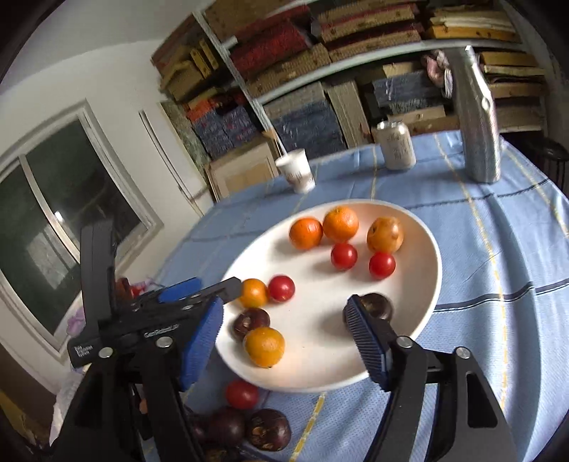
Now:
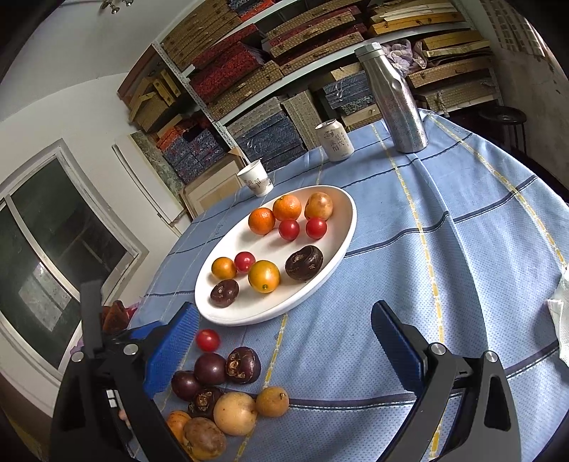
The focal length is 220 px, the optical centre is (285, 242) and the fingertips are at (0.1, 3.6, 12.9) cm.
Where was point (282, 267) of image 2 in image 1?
[332, 306]
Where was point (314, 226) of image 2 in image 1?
[382, 264]
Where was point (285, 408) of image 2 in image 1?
out of view
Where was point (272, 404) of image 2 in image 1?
out of view
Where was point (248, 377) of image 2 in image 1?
[275, 447]
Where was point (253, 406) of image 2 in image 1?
out of view
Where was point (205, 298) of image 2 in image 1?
[226, 328]
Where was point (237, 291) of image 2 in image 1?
[269, 329]
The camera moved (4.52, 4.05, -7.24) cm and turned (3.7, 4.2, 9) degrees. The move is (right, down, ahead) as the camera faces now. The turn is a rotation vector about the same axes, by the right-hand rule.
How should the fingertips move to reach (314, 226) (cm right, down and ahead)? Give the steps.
In image 1: (382, 264)
Lens distortion: too large to triangulate
Depth ≈ 27.3 cm
Right of the camera = (x − centre x) × depth ÷ focal length = (314 − 285) × 27.3 ÷ 220 = 3.6 cm
Down from the camera = (y − centre y) × depth ÷ focal length = (226 − 242) × 27.3 ÷ 220 = -2.0 cm
Offset = (right, down, depth) − fingertips = (3.6, -2.0, 27.3) − (0.1, 3.6, 12.9) = (3.5, -5.6, 14.4) cm
Between the fingers? no
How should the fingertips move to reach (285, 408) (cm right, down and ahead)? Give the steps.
In image 1: out of view, so can't triangulate
Depth ≈ 13.5 cm
Right of the camera ≈ -0.1 cm
Down from the camera ≈ 13.0 cm
Offset = (right, down, depth) − fingertips = (-0.1, 13.0, 13.5) − (0.1, 3.6, 12.9) = (-0.2, 9.4, 0.6) cm
Between the fingers? no
